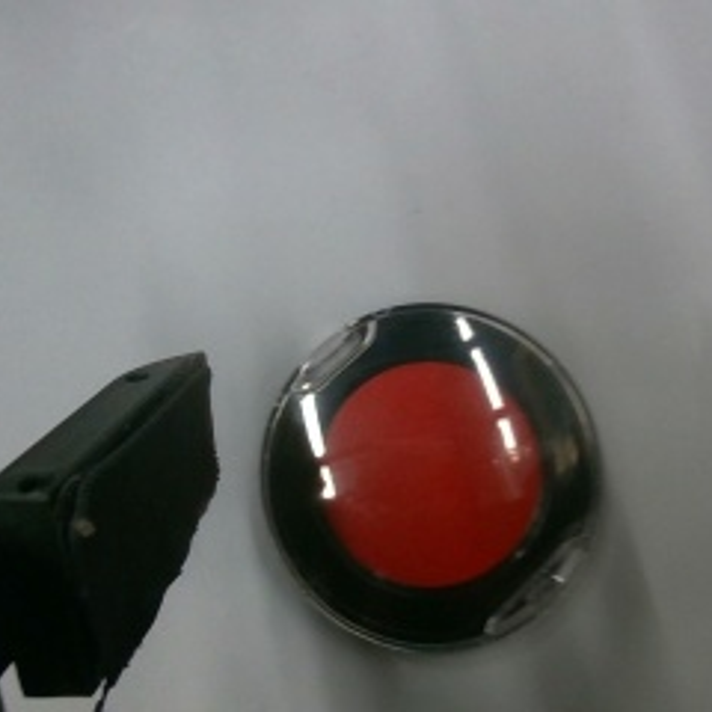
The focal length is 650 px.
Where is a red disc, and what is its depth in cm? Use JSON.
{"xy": [434, 479], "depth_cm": 11.8}
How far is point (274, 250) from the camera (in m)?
0.132
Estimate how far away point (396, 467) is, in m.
0.118
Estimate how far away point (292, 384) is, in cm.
12.5
